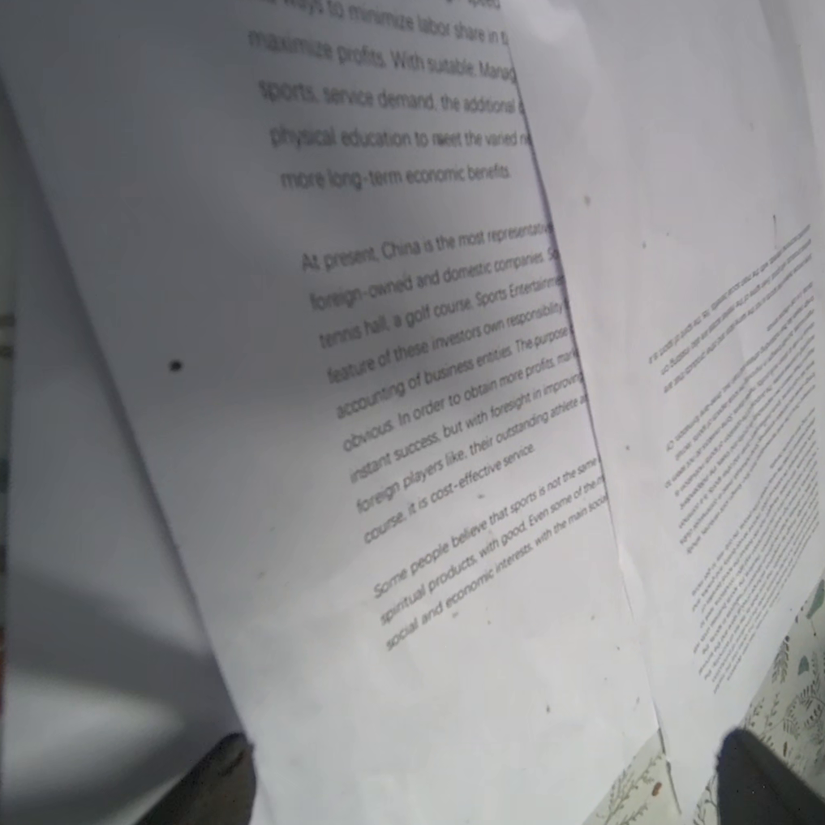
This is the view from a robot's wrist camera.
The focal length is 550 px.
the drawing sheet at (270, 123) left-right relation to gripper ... left
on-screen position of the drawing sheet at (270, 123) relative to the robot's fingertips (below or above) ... above
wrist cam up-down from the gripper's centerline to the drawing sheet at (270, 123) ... 9.3 centimeters up
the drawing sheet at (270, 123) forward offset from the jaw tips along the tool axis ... 4.7 centimeters
